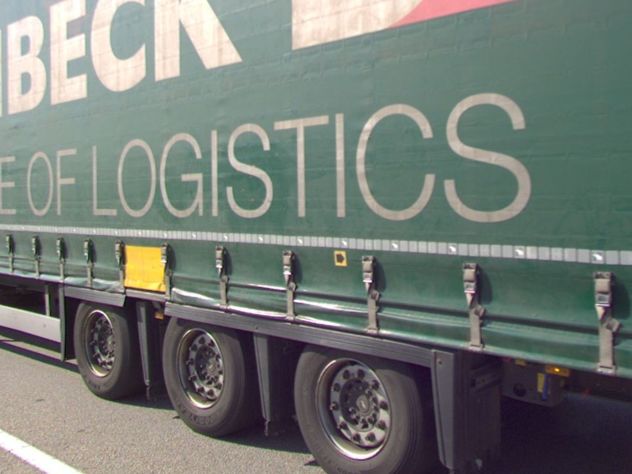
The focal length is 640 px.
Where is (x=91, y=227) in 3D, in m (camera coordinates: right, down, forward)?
(-1.75, -0.07, 5.05)

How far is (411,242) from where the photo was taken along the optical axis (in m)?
2.97

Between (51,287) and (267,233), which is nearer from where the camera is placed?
(267,233)

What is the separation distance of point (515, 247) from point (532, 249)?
71mm

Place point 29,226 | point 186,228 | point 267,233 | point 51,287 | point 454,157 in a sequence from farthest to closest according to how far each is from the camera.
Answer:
point 51,287, point 29,226, point 186,228, point 267,233, point 454,157

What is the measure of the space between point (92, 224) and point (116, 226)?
8.4 inches

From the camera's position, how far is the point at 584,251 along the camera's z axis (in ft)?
8.01

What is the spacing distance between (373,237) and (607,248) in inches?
42.4

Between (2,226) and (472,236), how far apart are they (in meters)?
5.01

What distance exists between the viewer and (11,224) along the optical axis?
19.8 ft

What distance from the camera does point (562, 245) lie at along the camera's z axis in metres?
2.48

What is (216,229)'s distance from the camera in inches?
160

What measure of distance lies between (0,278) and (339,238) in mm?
5805

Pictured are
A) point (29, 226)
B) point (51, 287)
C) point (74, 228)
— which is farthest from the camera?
point (51, 287)

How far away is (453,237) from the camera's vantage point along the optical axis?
2.83 m

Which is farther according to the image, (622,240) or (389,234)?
(389,234)

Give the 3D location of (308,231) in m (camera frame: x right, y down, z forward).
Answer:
(-0.03, -0.03, 3.40)

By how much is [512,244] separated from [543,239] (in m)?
0.13

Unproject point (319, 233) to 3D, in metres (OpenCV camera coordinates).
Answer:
(0.02, -0.02, 3.32)

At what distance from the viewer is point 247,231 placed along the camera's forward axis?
3750mm

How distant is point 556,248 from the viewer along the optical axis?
97.8 inches

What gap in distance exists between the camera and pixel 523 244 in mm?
2590

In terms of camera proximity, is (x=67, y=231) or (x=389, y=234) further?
(x=67, y=231)
